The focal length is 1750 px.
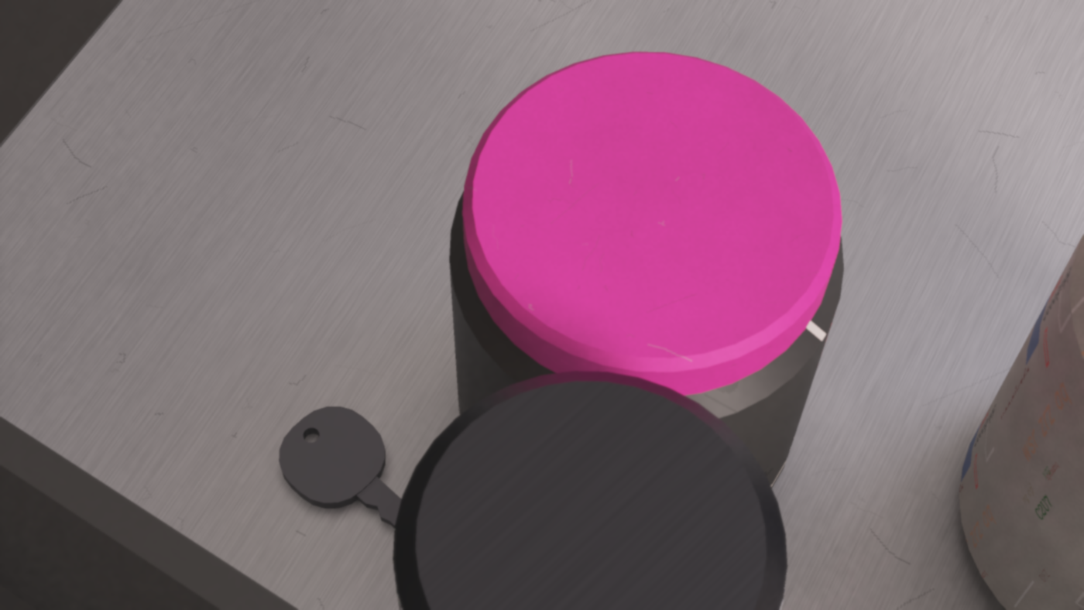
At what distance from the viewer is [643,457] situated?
11.68 inches

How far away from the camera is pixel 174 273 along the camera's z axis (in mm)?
454

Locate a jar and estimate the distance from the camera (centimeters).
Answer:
(651, 241), 34.6 centimeters

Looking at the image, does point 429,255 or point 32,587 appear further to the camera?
point 429,255

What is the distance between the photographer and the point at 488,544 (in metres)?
0.289

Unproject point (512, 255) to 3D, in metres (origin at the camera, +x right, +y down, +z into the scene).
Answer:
(-0.006, -0.010, 0.344)

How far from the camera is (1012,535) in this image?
0.386 metres

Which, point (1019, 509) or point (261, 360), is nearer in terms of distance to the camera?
point (1019, 509)

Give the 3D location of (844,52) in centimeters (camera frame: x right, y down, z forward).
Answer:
(8.5, -7.1, 49.2)

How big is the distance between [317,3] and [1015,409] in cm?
23.3

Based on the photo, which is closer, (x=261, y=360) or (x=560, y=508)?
(x=560, y=508)

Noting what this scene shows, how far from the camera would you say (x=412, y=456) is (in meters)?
0.429

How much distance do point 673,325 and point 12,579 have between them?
16.4 cm

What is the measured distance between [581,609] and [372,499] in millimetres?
145

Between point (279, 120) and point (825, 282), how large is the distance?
0.190 m

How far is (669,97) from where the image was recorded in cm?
36.3

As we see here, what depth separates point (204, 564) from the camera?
0.288 metres

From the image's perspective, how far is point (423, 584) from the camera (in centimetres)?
28.5
